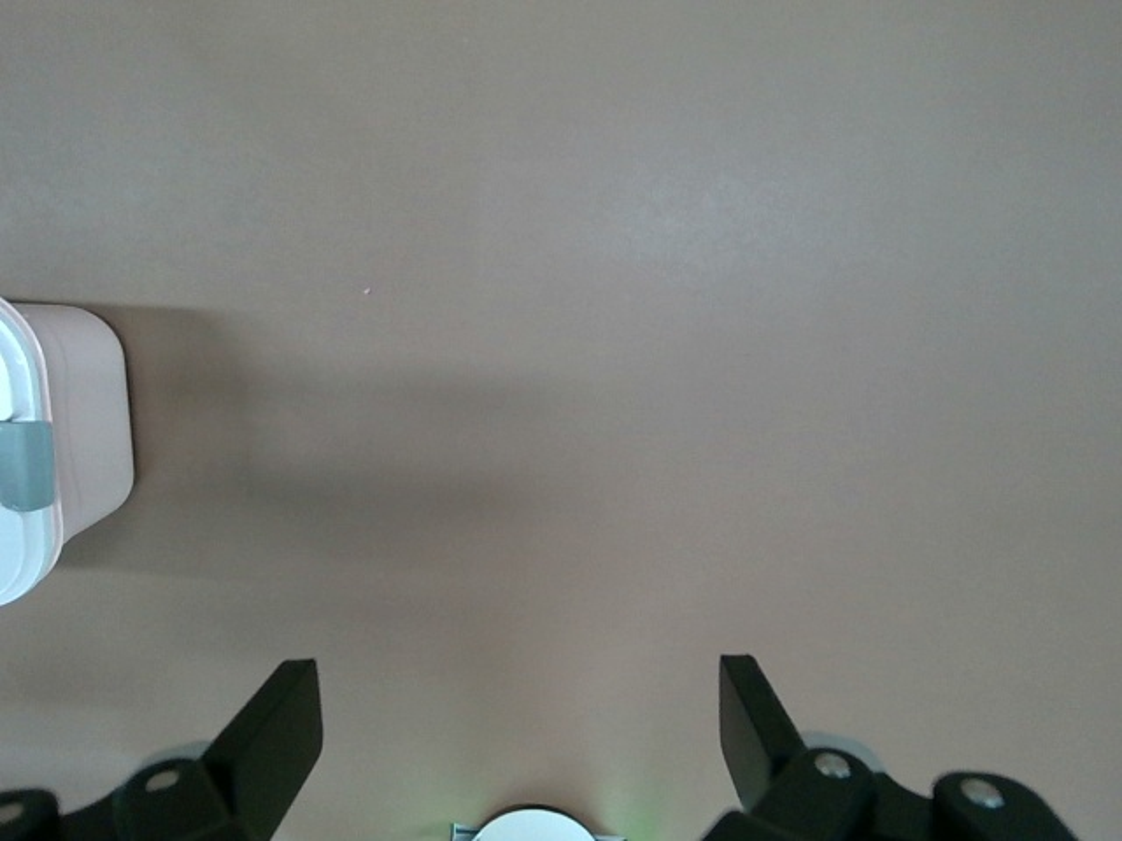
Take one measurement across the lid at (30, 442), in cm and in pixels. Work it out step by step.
True span ≈ 19.4 cm
Edge pixels: (30, 328), (30, 587)
Span in the image = 587 - 328 = 259 px
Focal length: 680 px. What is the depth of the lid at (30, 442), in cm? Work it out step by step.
Depth = focal length × true span / span in the image = 680 × 19.4 / 259 = 50.9 cm
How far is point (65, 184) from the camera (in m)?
0.59
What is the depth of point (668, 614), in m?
0.66
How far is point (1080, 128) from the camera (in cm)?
56.4
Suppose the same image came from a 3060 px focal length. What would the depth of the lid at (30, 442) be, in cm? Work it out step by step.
Depth = focal length × true span / span in the image = 3060 × 19.4 / 259 = 229.2 cm
